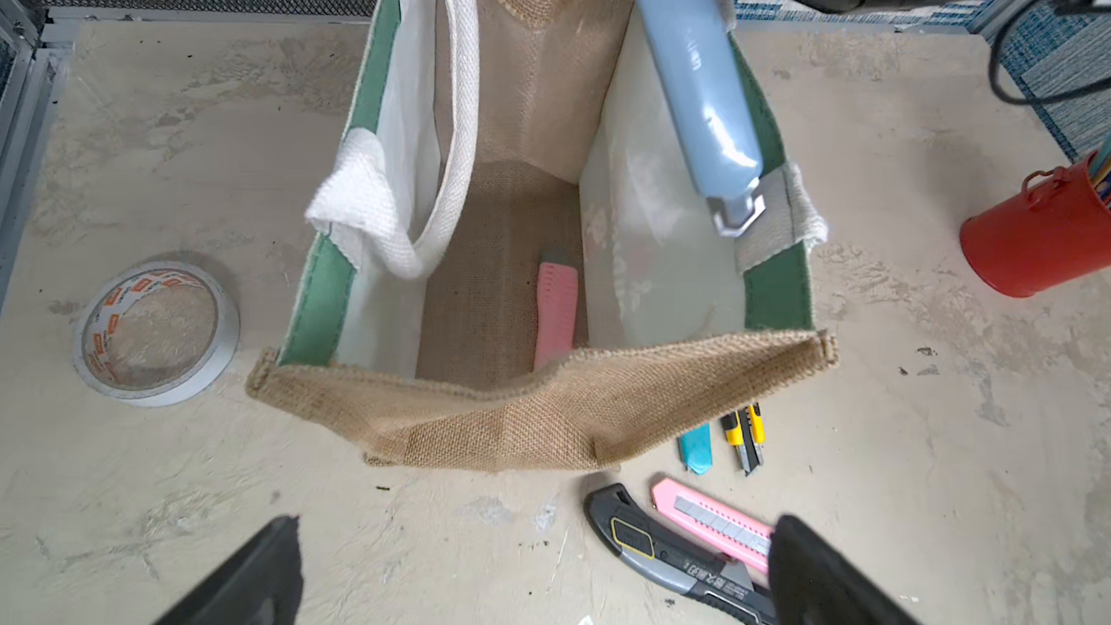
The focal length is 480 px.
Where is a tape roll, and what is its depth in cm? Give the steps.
Pixel: (158, 275)
Edge pixels: (98, 293), (216, 378)
Size in pixels = √((216 − 98)² + (378 − 293)²) = 145 px
Actual size ≈ 9.6 cm
Distance from the camera = focal length × actual size / size in pixels = 480 × 9.6 / 145 = 31.8 cm
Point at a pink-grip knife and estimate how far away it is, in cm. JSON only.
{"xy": [711, 522], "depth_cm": 35.4}
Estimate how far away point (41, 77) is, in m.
0.426
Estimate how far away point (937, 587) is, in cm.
36.7
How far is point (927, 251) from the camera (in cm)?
49.8
